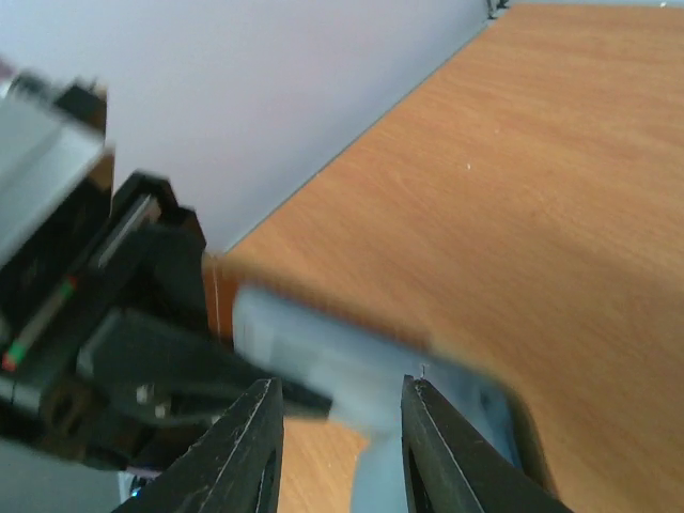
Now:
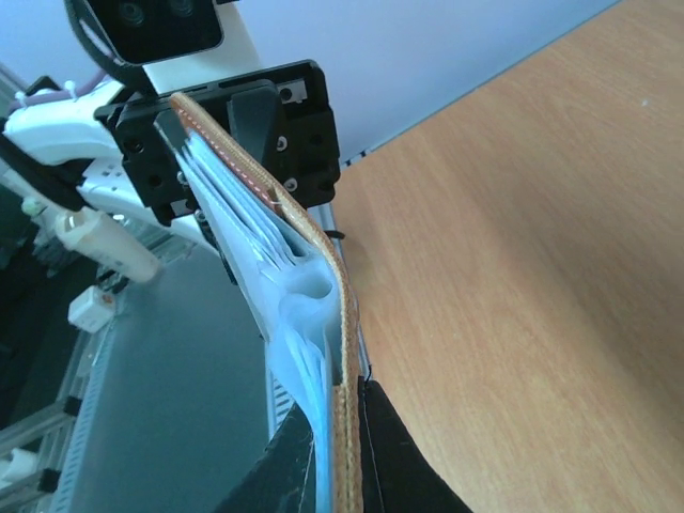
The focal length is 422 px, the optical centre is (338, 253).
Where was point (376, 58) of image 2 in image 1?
[208, 159]
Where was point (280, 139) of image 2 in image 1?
moved
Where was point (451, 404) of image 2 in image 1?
out of view
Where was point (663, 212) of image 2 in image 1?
[518, 266]
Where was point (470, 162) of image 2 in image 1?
[327, 250]
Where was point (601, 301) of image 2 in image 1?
[493, 376]
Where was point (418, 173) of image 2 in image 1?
[277, 271]
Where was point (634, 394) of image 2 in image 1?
[558, 479]
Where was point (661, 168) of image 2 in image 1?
[502, 224]
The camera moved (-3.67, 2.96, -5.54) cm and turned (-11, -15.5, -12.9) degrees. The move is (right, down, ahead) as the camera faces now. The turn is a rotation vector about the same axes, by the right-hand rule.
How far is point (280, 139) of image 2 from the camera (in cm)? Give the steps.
In image 1: it moved, so can't triangulate
Depth ≈ 17.6 cm
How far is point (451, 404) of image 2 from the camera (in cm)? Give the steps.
In image 1: out of view, so can't triangulate
Depth ≈ 38.3 cm
